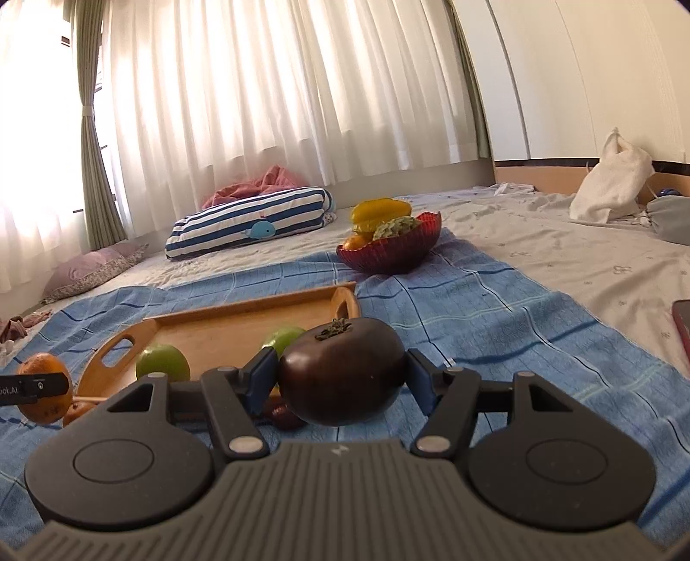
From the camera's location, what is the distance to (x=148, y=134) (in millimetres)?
1532

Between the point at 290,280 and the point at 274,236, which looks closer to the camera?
the point at 290,280

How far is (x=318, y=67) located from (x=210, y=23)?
2.529 feet

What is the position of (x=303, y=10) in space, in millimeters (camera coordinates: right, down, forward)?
(-219, -1538, 1394)

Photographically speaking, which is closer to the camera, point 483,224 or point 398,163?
point 483,224

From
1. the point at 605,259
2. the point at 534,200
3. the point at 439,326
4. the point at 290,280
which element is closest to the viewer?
the point at 439,326

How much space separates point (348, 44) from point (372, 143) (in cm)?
62.3

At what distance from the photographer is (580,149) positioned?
2.717ft

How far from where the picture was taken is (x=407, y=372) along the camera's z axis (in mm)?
123

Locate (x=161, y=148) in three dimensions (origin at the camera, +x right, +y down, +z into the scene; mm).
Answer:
(-1045, -732, 1560)

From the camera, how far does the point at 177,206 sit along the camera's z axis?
1.66 metres

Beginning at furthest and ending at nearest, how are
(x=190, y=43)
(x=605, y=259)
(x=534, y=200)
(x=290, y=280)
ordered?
(x=190, y=43) → (x=534, y=200) → (x=290, y=280) → (x=605, y=259)

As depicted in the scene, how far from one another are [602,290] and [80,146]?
7.434ft

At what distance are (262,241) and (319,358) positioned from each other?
1147mm

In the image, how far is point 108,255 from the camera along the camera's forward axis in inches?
54.09

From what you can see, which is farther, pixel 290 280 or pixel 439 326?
pixel 290 280

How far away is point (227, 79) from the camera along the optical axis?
4.920 feet

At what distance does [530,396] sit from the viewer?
71 mm

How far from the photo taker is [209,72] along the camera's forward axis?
1471 millimetres

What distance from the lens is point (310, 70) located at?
149.1 centimetres

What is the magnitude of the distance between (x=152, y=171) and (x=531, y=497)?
6.717 feet

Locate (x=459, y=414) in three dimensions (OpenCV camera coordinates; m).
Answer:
(0.028, 0.033, 0.067)

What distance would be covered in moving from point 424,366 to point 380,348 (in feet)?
0.06
